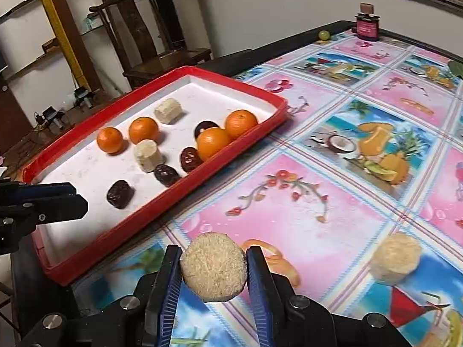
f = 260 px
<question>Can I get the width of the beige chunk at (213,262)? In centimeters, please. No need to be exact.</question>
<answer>3</answer>
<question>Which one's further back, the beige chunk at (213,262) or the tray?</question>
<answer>tray</answer>
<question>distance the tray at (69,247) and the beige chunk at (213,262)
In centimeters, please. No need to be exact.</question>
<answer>19</answer>
